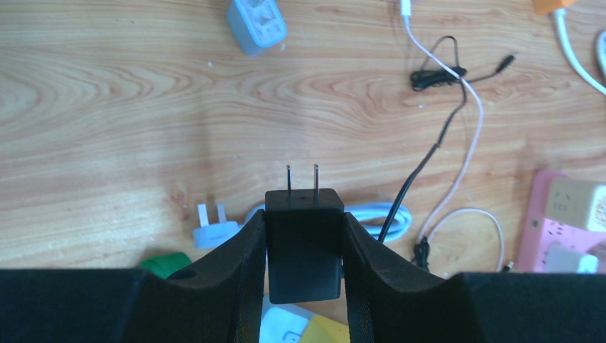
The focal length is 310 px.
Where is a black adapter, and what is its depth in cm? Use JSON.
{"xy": [304, 211], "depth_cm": 13.0}
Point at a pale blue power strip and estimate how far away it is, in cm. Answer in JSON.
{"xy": [255, 21], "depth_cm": 21.7}
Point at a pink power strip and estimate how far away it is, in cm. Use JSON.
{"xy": [548, 232], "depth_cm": 41.3}
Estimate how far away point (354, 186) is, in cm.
32.0
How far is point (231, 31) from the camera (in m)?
0.251
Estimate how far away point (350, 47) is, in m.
0.293
